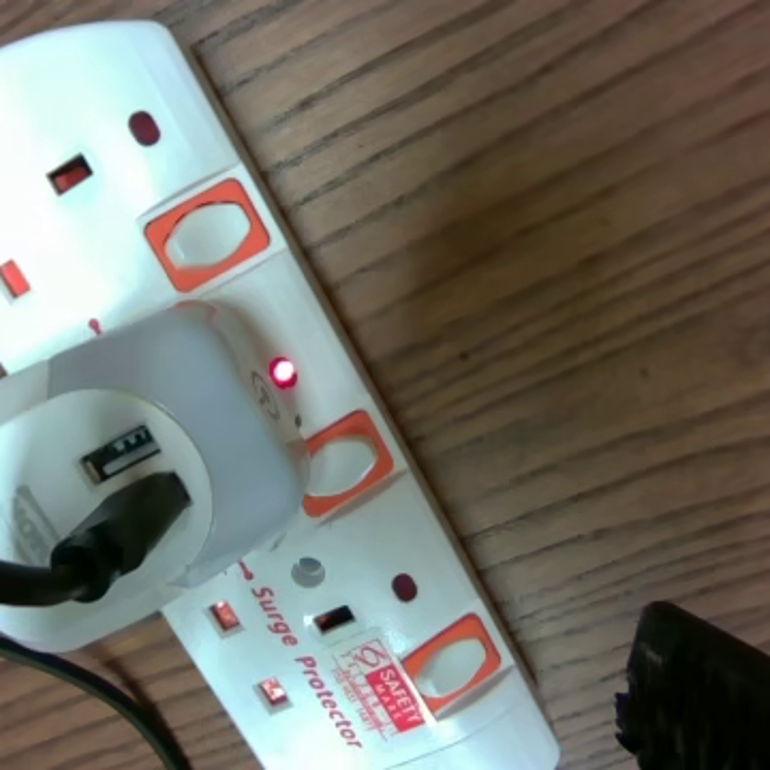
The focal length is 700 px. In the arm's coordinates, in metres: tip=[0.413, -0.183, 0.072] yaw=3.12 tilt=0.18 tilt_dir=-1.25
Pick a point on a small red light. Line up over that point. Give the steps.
Small red light: pixel (285, 373)
Where the gripper would land: (314, 481)
Gap right in the picture ≈ -0.006 m
Gap up in the picture ≈ 0.024 m
Picture right, in the arm's axes = (cos(yaw), sin(yaw)) = (cos(3.12), sin(3.12)) = (-1.000, 0.022)
Picture up, in the arm's axes = (-sin(yaw), cos(yaw)) = (-0.022, -1.000)
Move = gap right * picture right + gap up * picture up = -0.006 * (-1.000, 0.022) + 0.024 * (-0.022, -1.000) = (0.005, -0.024) m
New position = tip + move = (0.413, -0.183) + (0.005, -0.024) = (0.418, -0.207) m
Length of the move = sqrt(0.005^2 + (-0.024)^2) = 0.025 m
Lined up before the move (within 0.02 m)? 0.025 >= 0.02, so no
